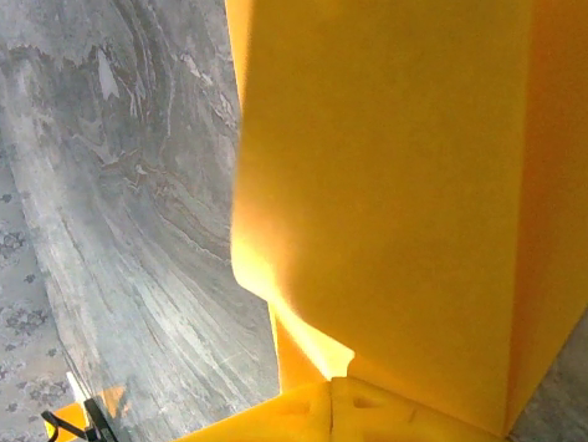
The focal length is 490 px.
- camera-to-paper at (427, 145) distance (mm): 62
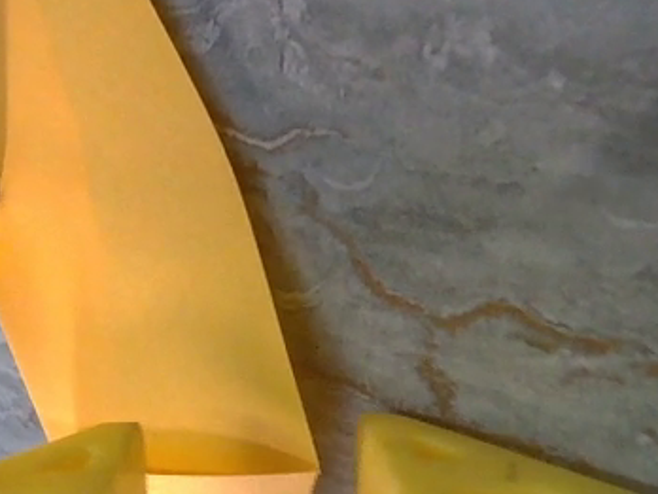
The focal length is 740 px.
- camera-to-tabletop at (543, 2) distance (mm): 63
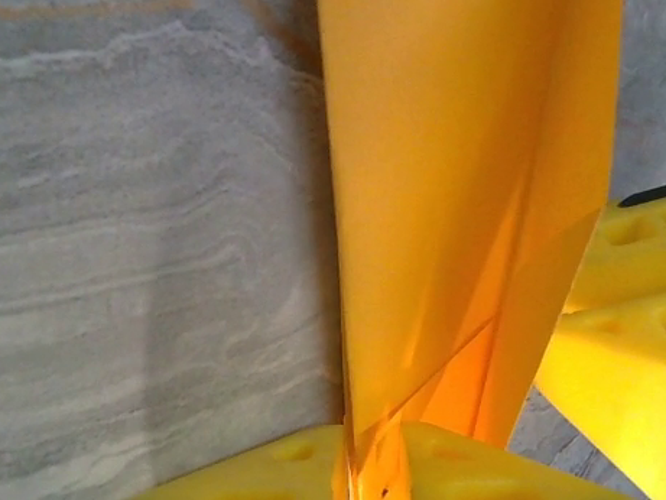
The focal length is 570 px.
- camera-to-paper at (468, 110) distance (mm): 100
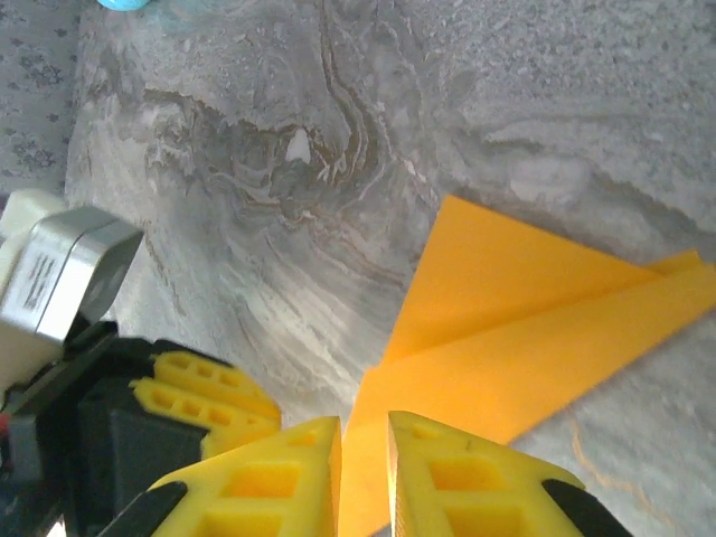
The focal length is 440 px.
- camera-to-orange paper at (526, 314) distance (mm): 139
